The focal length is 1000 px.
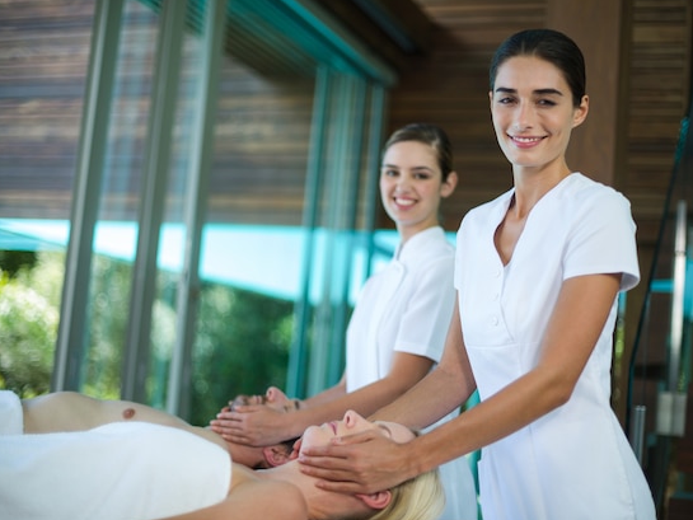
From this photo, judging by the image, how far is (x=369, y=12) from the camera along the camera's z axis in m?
6.09

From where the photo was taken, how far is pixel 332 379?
6666mm

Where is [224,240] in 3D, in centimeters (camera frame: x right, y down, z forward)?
(-67, -10, 553)

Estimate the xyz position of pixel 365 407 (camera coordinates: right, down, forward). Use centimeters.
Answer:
(5, 37, 251)

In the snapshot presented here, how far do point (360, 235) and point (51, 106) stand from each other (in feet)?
10.6

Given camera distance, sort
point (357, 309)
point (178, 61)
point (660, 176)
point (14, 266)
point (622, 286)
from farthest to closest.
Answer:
point (660, 176) → point (178, 61) → point (14, 266) → point (357, 309) → point (622, 286)

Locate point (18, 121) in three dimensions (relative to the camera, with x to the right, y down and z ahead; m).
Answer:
(-1.22, -0.52, 3.76)

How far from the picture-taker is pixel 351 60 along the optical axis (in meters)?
6.53

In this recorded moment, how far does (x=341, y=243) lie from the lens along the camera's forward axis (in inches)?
266

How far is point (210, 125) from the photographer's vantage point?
498 centimetres

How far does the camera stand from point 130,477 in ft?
5.89

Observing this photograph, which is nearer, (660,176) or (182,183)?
(182,183)

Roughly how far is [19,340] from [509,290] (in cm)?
240

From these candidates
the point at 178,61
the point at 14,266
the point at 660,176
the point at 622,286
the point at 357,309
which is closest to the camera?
the point at 622,286

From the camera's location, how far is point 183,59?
4810 millimetres

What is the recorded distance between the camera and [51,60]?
3942mm

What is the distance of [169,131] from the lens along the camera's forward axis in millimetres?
4643

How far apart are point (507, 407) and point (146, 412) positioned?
95cm

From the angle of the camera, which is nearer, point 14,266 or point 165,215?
point 14,266

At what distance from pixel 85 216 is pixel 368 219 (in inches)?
122

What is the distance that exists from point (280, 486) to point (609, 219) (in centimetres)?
78

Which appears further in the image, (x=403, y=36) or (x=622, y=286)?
(x=403, y=36)

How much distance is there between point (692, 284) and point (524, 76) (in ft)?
9.90
